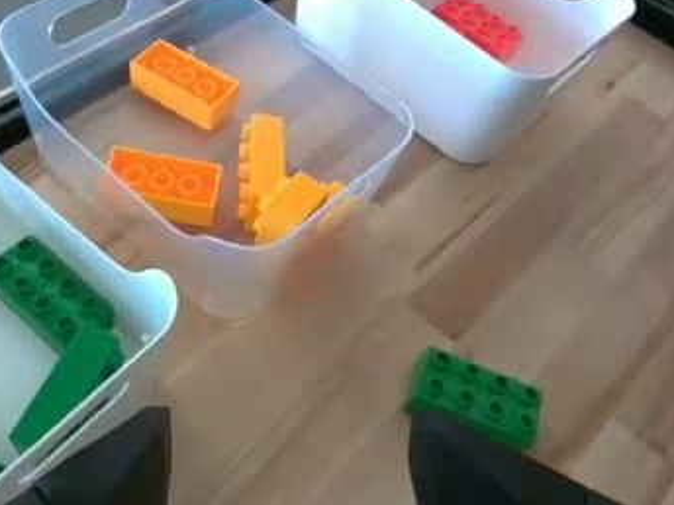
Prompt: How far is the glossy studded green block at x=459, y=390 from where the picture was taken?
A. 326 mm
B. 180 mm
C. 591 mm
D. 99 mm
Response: A

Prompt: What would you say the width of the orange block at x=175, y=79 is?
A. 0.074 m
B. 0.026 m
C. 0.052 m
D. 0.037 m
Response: D

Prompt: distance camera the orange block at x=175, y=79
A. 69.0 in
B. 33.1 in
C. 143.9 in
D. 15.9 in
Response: D

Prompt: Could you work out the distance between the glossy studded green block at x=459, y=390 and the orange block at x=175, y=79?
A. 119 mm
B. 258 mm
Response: B

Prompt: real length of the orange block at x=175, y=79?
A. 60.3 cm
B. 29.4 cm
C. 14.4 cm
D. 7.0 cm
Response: D

